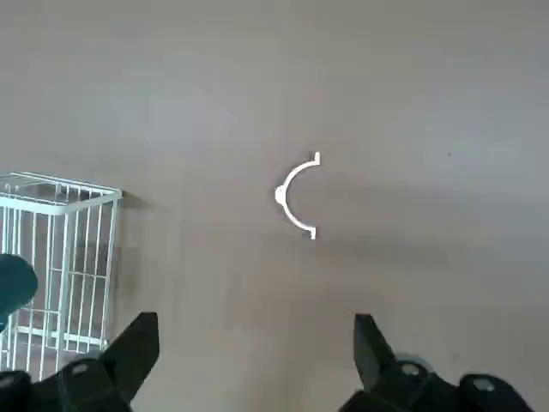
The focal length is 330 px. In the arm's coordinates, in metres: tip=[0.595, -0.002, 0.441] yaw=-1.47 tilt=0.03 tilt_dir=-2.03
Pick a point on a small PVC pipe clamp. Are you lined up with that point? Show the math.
Small PVC pipe clamp: at (280, 195)
Spot straight below the gripper: (270, 204)
Error right in the image ≈ 0.020 m
Error up in the image ≈ 0.017 m
Image right, in the arm's axes = (cos(yaw), sin(yaw)) = (cos(-1.47), sin(-1.47)) = (0.101, -0.995)
Image up, in the arm's axes = (-sin(yaw), cos(yaw)) = (0.995, 0.101)
Move = error right × image right + error up × image up = 0.020 × (0.101, -0.995) + 0.017 × (0.995, 0.101) = (0.019, -0.018) m
New position = tip + move = (0.595, -0.002) + (0.019, -0.018) = (0.614, -0.020) m
Distance to move = √(0.019² + (-0.018)²) = 0.026 m
Lined up (within 0.02 m)? 0.026 ≥ 0.02, so no
